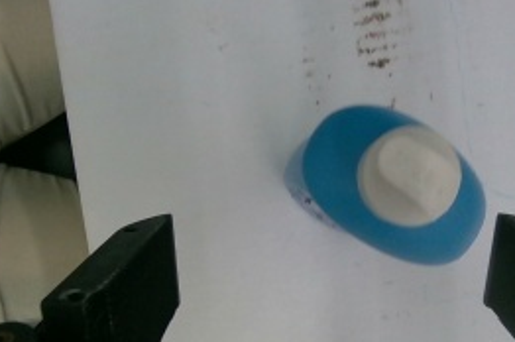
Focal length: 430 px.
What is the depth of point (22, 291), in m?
0.435
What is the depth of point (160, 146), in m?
0.319
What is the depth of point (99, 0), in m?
0.313
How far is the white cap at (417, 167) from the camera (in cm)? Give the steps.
Actual size ≈ 3.3 cm
Opposite edges: (373, 212), (444, 141)
Size in pixels = sqrt((444 - 373)^2 + (212 - 141)^2) = 100 px
Depth = focal length * actual size / size in pixels = 430 * 3.3 / 100 = 14.2 cm
